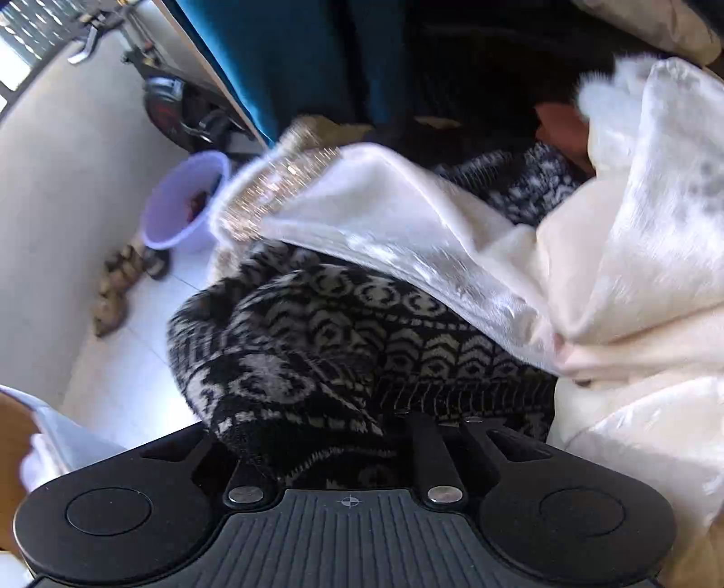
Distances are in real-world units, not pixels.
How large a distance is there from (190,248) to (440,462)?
134.2cm

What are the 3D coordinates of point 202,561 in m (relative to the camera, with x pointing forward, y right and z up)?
(0.038, -0.022, -0.038)

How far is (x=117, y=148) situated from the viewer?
3.677ft

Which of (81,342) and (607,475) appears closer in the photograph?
(607,475)

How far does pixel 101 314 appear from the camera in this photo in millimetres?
1238

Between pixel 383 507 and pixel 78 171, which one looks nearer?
pixel 383 507

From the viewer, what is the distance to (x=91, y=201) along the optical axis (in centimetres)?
113.1

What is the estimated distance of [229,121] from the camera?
30.87 inches

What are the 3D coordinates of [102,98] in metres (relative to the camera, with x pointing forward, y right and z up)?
(0.927, -1.044, 0.928)

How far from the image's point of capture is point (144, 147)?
1222mm

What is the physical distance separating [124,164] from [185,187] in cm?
38.1

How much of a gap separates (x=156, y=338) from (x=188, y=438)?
51.07 inches

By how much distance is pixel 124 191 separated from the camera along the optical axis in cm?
125.2

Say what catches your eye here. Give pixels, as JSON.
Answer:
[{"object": "cream fleece", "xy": [633, 253]}, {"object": "patterned knit", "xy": [326, 343]}]

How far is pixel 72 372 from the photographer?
1301mm

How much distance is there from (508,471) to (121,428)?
1480 millimetres

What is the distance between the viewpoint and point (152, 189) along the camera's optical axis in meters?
1.367

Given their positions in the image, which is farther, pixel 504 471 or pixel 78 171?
pixel 78 171
